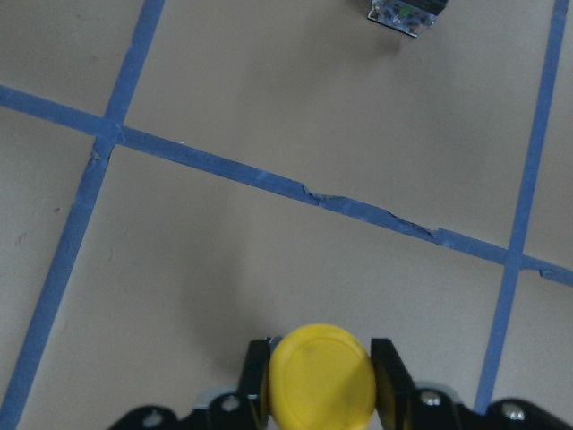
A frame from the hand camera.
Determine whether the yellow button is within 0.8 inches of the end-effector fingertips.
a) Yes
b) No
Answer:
a
